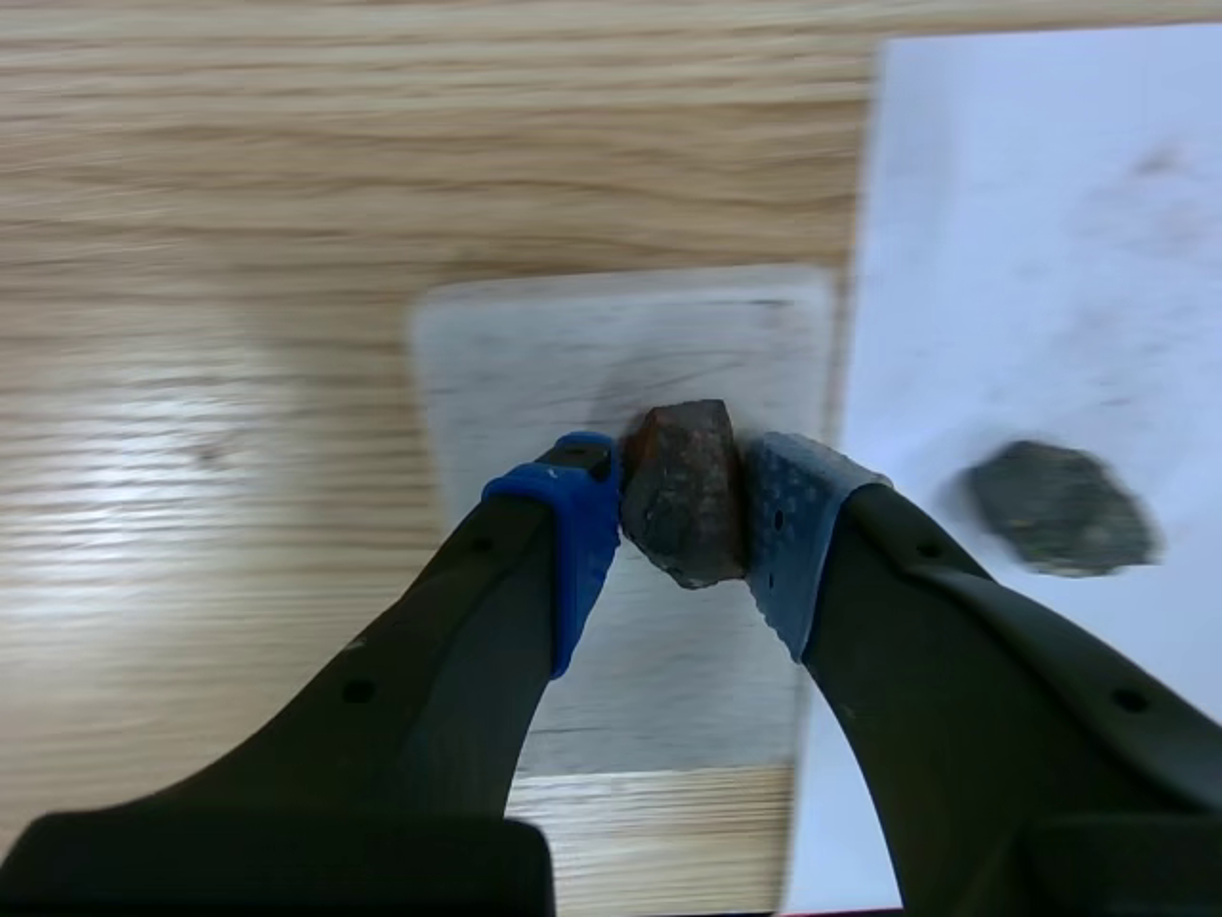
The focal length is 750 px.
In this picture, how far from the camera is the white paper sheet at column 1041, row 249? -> 115 mm
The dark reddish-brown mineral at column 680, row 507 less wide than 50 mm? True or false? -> True
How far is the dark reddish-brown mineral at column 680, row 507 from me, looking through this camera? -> 131 mm
